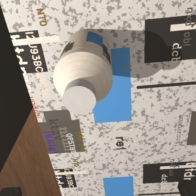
| depth of the bottle at (84, 71) (mm) | 199 |
| deeper object, the point at (192, 95) vs the point at (15, 164) | point at (15, 164) |
| the point at (88, 97) z-depth (mm) | 188 |
